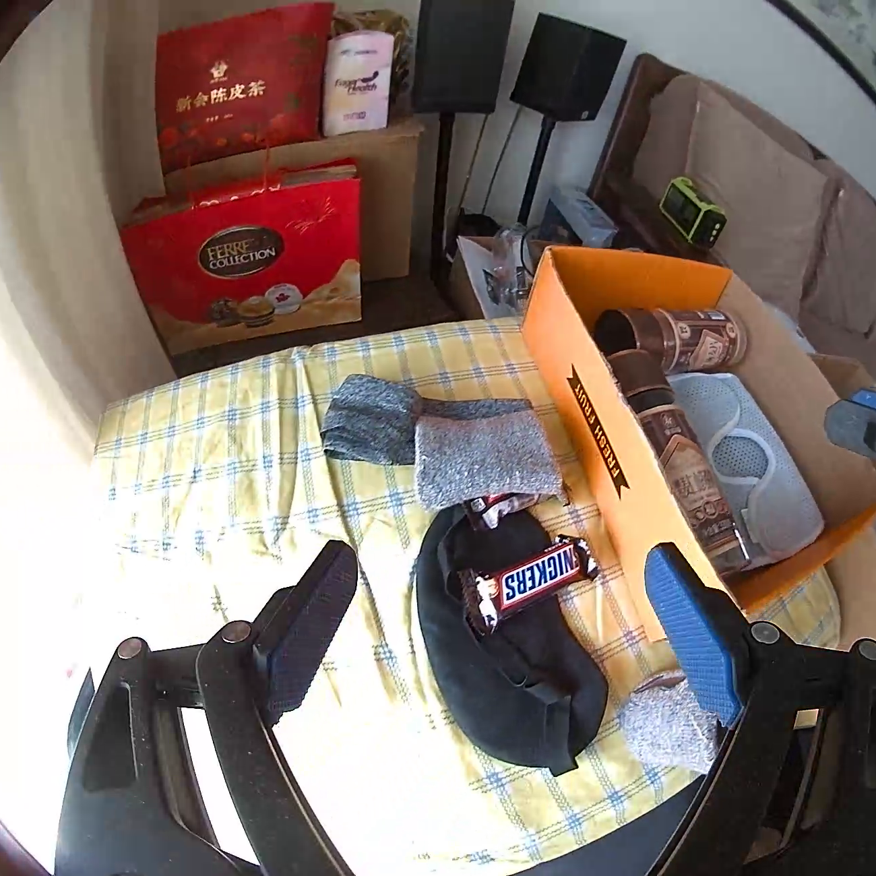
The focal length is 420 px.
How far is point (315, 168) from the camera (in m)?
0.407
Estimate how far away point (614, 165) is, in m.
0.854
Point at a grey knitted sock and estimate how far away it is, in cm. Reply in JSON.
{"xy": [494, 454], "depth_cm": 24.8}
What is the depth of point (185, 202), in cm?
33.7
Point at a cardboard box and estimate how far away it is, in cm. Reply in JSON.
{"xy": [579, 284], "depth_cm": 34.5}
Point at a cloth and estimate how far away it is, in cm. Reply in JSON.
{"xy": [523, 689], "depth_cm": 20.3}
